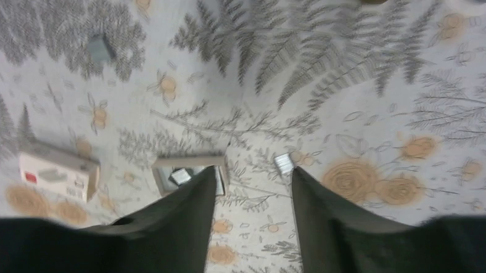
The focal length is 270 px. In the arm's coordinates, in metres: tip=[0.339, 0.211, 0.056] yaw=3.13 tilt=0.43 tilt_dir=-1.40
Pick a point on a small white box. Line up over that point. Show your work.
Small white box: pixel (57, 171)
Where the gripper would land: (259, 133)
Error right in the picture ≈ -0.159 m
Error up in the picture ≈ -0.030 m
Picture right, in the arm's axes = (cos(yaw), sin(yaw)) = (cos(3.13), sin(3.13)) = (-1.000, 0.012)
Picture up, in the arm's axes = (-sin(yaw), cos(yaw)) = (-0.012, -1.000)
Move = error right * picture right + error up * picture up = -0.159 * (-1.000, 0.012) + (-0.030) * (-0.012, -1.000) = (0.159, 0.028) m
Goal = tip + move = (0.339, 0.211) + (0.159, 0.028) = (0.498, 0.239) m
Length of the move = sqrt(0.159^2 + 0.028^2) = 0.161 m
Lined up before moving (within 0.02 m)? 0.161 >= 0.02, so no
